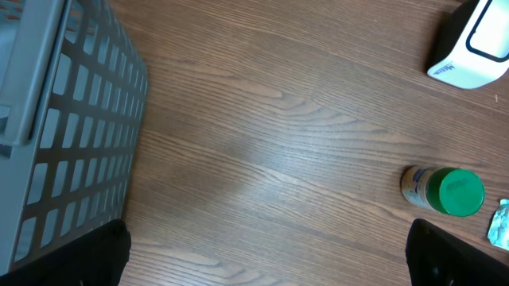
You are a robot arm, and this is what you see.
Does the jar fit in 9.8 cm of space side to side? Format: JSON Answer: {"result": true}
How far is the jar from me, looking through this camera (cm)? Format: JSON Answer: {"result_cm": 34.3}
